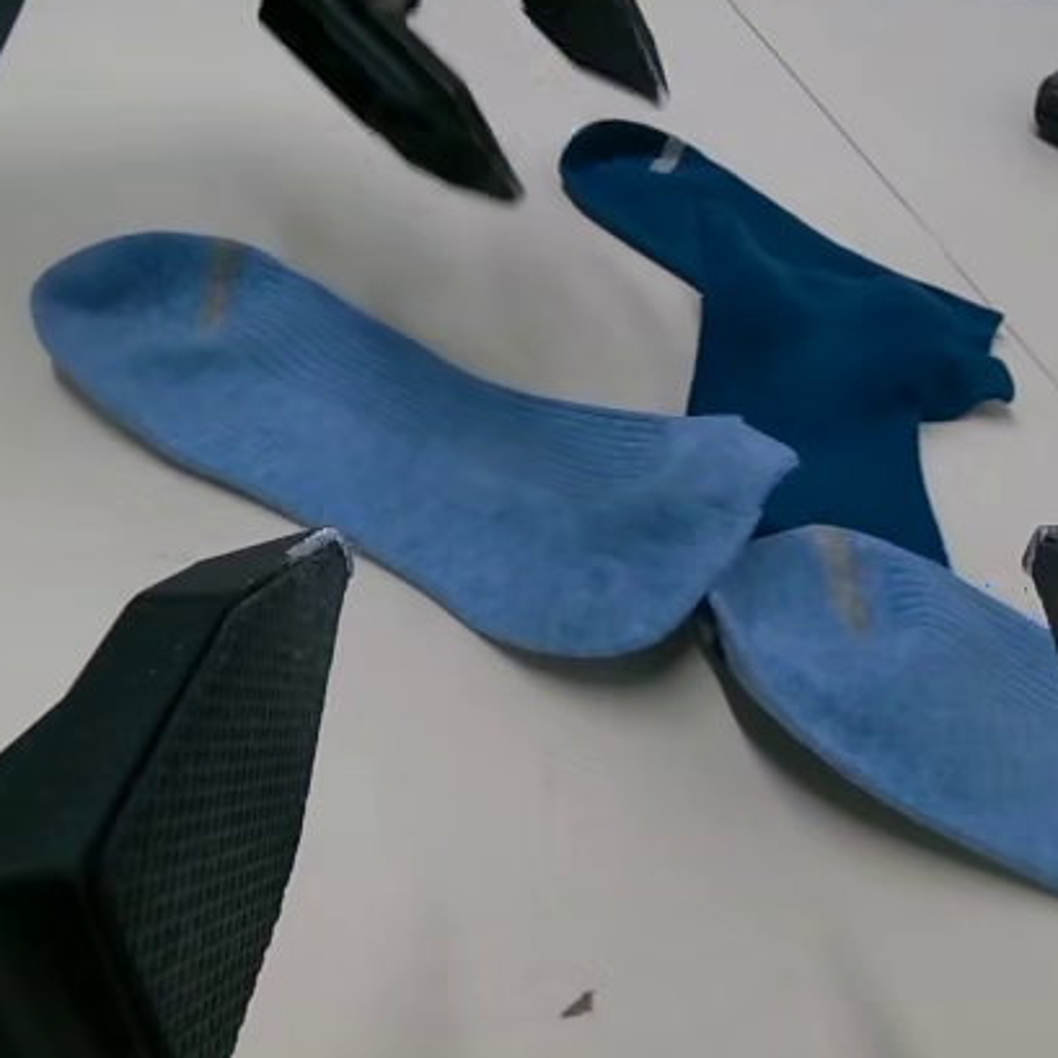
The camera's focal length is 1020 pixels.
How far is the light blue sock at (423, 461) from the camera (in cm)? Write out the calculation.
Real size ≈ 20.9 cm
Edges: (38, 326), (726, 567)
Size in pixels = √((726 − 38)² + (567 − 326)²) = 729 px
Distance from the camera = focal length × real size / size in pixels = 1020 × 20.9 / 729 = 29.2 cm
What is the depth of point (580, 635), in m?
0.242
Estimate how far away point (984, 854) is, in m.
0.221
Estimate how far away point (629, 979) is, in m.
0.194
